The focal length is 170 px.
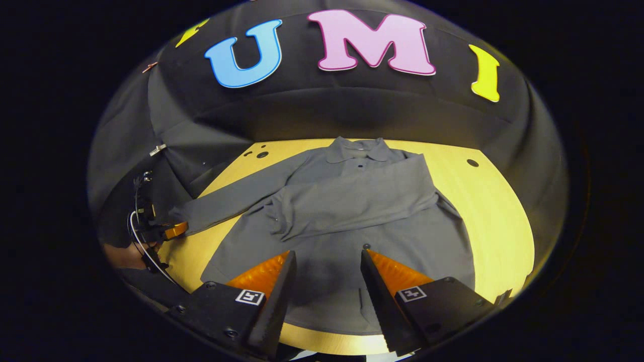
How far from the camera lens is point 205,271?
0.230m

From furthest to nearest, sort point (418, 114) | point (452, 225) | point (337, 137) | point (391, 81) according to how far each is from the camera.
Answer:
point (337, 137), point (418, 114), point (391, 81), point (452, 225)

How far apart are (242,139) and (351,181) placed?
58.1 centimetres

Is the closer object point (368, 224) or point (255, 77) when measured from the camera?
point (368, 224)

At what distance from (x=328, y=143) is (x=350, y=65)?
13.56 inches

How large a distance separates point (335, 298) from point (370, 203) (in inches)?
9.01

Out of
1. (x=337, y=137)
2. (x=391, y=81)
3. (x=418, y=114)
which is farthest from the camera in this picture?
(x=337, y=137)

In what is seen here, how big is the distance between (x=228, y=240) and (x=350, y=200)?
11.80 inches

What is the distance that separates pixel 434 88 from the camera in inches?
12.93

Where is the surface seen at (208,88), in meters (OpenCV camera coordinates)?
(-0.460, -0.442, 0.404)

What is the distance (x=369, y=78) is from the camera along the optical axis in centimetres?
36.9

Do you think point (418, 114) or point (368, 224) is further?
point (418, 114)

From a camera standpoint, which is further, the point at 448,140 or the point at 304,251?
the point at 448,140

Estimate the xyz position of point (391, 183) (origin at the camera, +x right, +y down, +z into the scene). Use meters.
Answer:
(0.170, -0.004, 0.376)

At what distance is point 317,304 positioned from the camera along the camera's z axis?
0.184m

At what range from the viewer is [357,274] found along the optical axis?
222 millimetres

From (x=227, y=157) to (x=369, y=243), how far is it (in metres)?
0.742

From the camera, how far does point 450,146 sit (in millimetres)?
506

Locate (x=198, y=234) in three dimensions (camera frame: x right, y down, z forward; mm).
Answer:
(-342, 152, 325)

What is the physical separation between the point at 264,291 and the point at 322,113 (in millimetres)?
575

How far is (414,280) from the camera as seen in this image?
7.6 cm

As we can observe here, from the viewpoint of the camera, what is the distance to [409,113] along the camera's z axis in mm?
447

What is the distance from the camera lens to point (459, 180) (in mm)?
352
